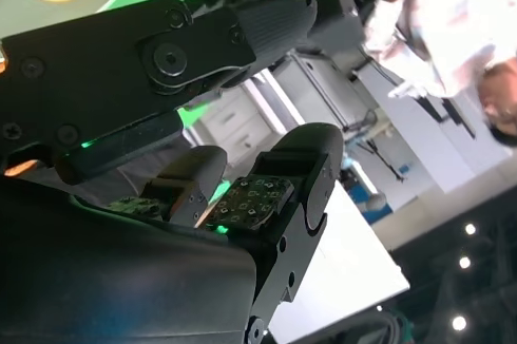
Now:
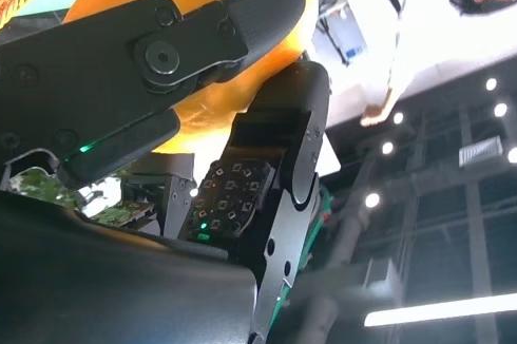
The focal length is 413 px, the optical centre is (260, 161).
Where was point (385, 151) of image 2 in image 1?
[463, 266]
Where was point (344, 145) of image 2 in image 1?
[416, 264]
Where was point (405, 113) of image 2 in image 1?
[477, 223]
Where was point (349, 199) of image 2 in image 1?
[433, 325]
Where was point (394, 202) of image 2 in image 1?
[485, 324]
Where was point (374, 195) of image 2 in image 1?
[460, 318]
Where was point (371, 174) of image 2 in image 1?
[453, 294]
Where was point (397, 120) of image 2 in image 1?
[469, 232]
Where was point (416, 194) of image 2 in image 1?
[510, 313]
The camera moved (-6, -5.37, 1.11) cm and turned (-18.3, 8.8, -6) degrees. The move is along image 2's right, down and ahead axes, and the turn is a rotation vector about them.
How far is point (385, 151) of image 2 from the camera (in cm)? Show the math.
Same point in image 1: (463, 266)
Lens distortion: small
Without the rotation = (463, 266) rotated by (18.3, -8.8, 6) degrees = (379, 145)
Shift in x = 379 - 385 = -6 px, too small to triangulate
Depth by eye ≈ 586.8 cm
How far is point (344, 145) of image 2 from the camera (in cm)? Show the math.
Same point in image 1: (416, 264)
Lens distortion: small
Without the rotation = (416, 264) rotated by (18.3, -8.8, 6) degrees = (339, 140)
Shift in x = 339 - 344 = -5 px, too small to triangulate
Depth by eye ≈ 659.9 cm
